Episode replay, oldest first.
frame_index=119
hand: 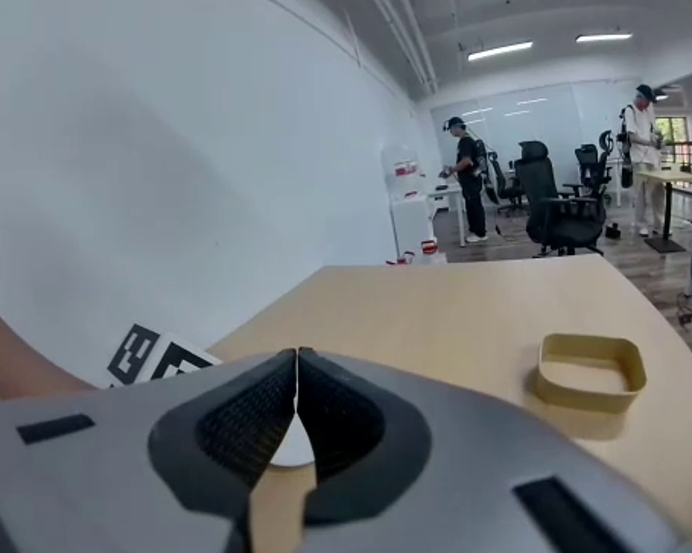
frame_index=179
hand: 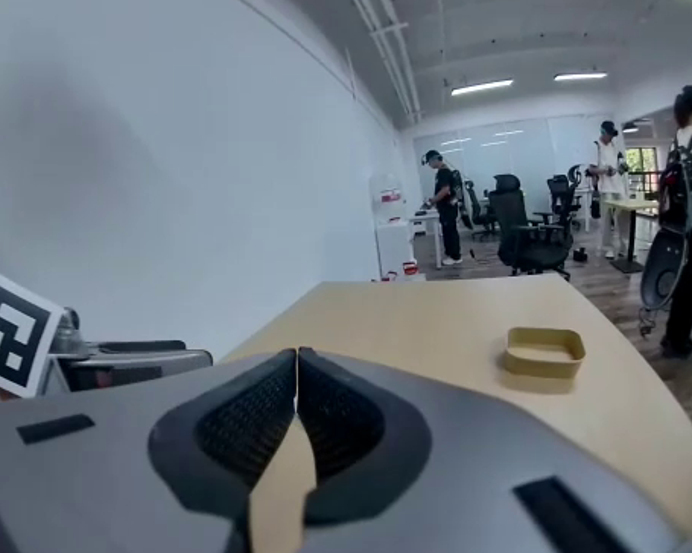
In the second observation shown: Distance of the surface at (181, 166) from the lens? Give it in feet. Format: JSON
{"value_ft": 1.4}
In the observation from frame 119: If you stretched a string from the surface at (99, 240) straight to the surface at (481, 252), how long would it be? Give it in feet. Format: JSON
{"value_ft": 9.5}
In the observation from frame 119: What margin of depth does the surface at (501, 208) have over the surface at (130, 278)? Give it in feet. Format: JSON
{"value_ft": 11.0}
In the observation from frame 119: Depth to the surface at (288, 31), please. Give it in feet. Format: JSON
{"value_ft": 2.3}
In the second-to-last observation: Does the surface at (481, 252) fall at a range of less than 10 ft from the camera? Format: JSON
{"value": true}
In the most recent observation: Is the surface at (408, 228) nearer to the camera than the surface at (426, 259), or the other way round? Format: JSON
{"value": "surface at (408, 228)"}
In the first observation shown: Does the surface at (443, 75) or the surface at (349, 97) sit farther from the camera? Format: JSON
{"value": "surface at (443, 75)"}
